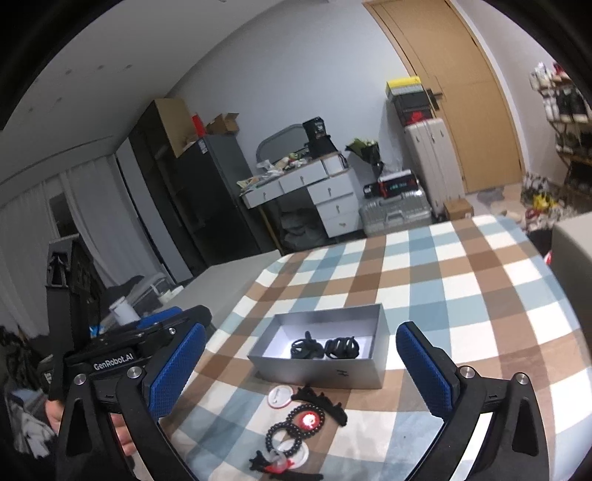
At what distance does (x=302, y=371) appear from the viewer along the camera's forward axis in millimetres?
265

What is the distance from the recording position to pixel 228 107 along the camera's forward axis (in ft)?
6.635

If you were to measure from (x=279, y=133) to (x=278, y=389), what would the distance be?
2.161 m

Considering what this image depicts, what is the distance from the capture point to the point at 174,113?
1985 mm

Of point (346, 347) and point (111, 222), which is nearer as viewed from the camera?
point (346, 347)

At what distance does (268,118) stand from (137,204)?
2.157 meters

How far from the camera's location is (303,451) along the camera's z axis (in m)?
0.187

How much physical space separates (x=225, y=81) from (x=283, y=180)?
59.19 inches

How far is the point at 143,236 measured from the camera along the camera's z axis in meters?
2.742

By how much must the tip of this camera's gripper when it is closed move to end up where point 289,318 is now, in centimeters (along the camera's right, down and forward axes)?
(-2.2, 6.4, 23.3)

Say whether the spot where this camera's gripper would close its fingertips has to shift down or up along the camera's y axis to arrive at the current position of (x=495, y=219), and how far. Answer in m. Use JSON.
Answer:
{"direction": "up", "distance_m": 0.129}

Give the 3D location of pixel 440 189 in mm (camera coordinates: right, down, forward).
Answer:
(966, -464, 1332)

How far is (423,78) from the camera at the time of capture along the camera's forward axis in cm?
131.7

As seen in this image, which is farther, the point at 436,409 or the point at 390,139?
the point at 390,139

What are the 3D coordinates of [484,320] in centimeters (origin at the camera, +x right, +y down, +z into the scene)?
(25.2, 8.9, 23.3)

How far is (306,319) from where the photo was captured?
1.149ft

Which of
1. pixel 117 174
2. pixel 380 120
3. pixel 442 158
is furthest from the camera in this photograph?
pixel 117 174

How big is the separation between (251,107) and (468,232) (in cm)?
231.8

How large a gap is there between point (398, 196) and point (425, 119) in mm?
668

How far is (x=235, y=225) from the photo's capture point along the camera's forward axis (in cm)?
211.8

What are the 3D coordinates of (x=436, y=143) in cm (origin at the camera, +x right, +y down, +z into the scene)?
(89.5, -76.0, 119.7)

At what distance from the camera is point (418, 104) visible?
3.935ft

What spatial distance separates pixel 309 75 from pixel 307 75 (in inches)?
0.88

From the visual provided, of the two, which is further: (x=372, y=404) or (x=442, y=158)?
(x=442, y=158)

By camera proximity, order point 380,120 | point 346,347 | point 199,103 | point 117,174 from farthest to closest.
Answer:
point 117,174
point 199,103
point 380,120
point 346,347

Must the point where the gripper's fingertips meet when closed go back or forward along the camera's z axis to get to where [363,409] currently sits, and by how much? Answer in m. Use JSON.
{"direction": "forward", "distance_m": 0.087}

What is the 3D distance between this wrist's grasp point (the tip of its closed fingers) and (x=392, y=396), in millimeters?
186
